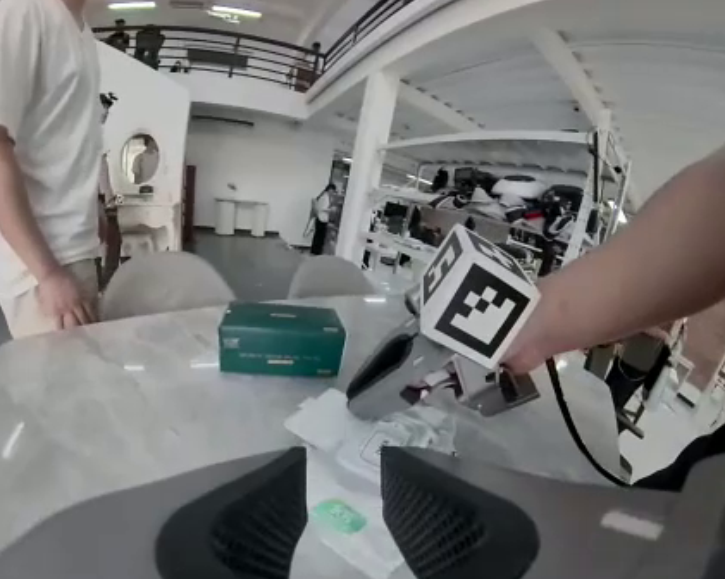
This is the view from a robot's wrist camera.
how much deeper in the frame is the point at 565,205 than the point at 271,410 It's 84.8 centimetres deeper.
Ranking the point at 477,142 and the point at 131,217 by distance from the camera, which comes out farther? That's the point at 131,217.
In this picture, how far from the camera is the point at 541,400? The depth is 41.3 centimetres.
